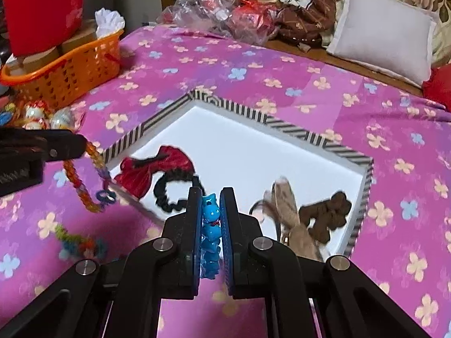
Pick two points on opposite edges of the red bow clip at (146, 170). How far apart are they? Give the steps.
Real size: about 10.1 cm
Opposite edges: (119, 184), (184, 153)
Size in the image = sqrt((184 - 119)^2 + (184 - 153)^2) = 72 px
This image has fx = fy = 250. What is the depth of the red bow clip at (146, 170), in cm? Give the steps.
Distance = focal length * real size / size in the image = 250 * 10.1 / 72 = 35.1 cm
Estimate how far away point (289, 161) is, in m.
0.350
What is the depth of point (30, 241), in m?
0.252
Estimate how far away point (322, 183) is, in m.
0.314
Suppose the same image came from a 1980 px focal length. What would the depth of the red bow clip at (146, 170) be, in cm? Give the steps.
Distance = focal length * real size / size in the image = 1980 * 10.1 / 72 = 277.8 cm
